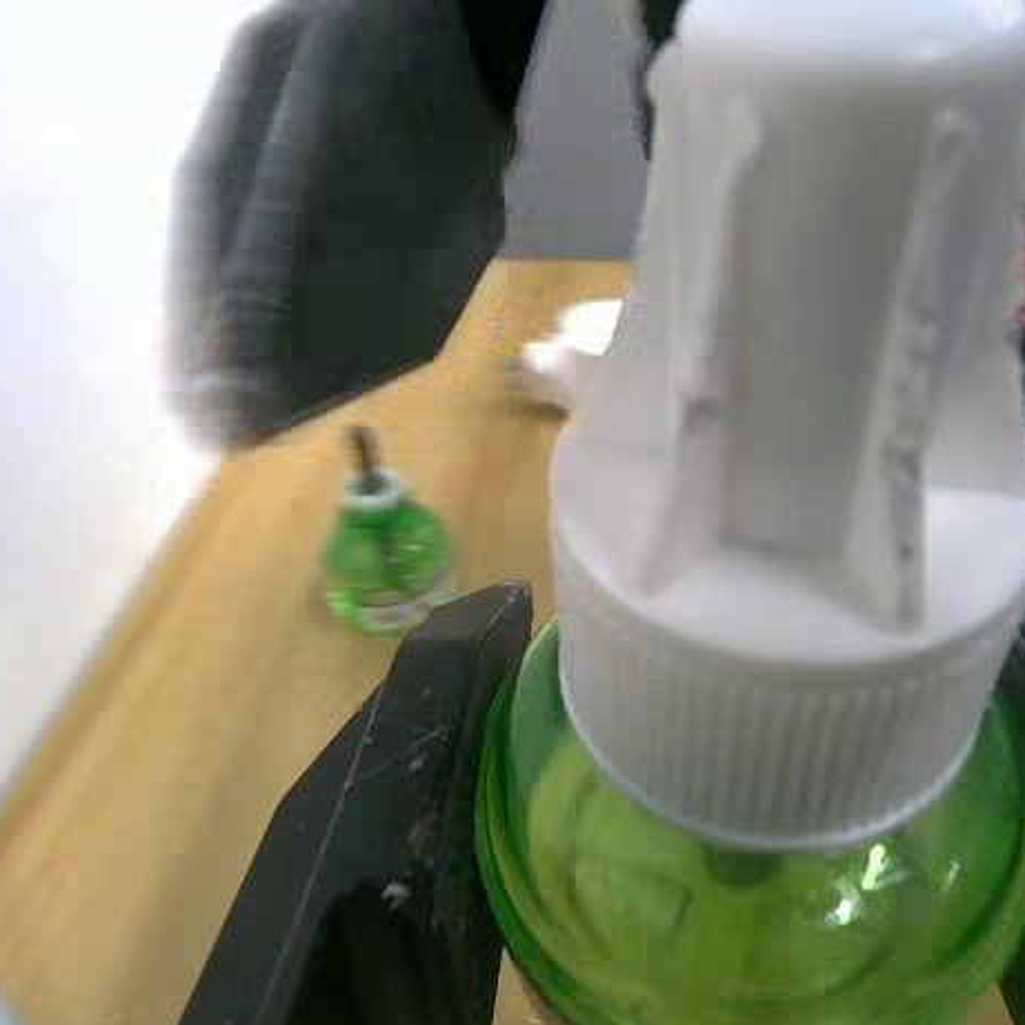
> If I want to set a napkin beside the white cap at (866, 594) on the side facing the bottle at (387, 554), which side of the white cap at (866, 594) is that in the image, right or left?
Left.
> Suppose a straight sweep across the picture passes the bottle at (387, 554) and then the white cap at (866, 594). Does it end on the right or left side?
Right.
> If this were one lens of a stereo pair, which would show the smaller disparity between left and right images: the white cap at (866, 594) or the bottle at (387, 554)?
The bottle.
